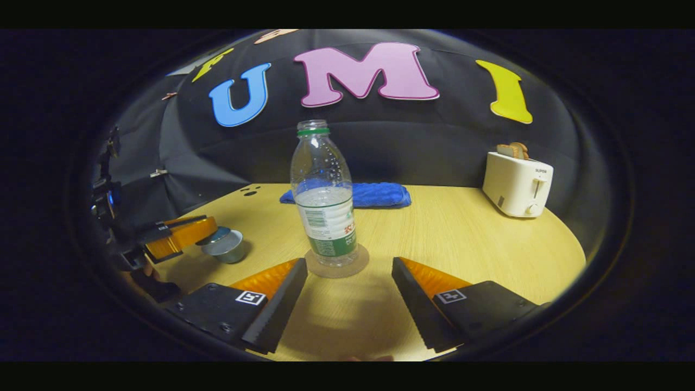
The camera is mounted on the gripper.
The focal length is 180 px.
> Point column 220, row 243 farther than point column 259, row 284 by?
0.114 m
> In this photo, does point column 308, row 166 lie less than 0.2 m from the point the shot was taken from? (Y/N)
Y
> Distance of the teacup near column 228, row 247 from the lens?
0.221 m
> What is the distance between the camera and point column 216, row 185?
0.721 m
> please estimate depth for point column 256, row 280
0.104 m
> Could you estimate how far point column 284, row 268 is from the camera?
0.130 m
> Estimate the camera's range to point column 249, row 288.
0.092 m
